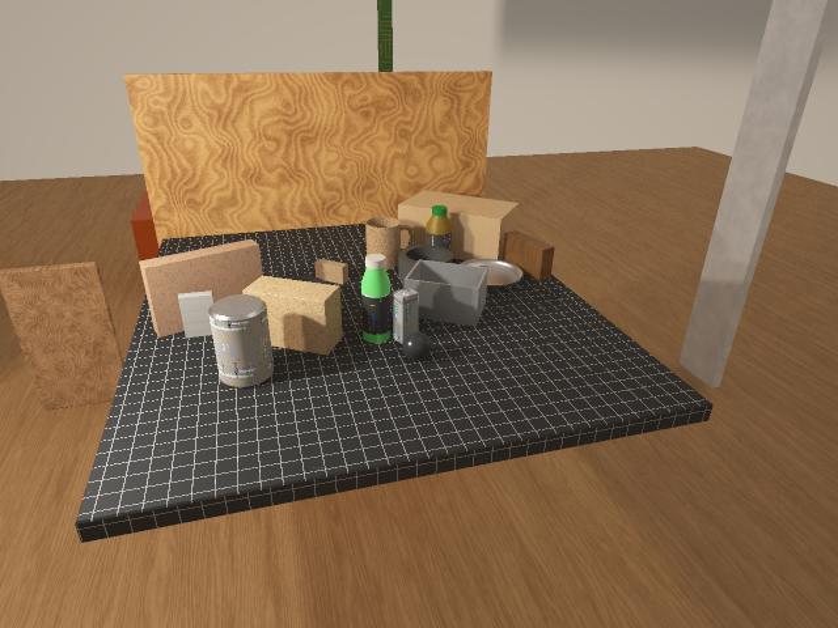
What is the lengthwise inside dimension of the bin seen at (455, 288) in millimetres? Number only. 117
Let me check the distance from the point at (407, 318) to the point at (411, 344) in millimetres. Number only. 63
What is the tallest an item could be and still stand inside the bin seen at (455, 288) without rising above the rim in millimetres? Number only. 65
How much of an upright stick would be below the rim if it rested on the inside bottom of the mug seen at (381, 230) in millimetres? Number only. 84
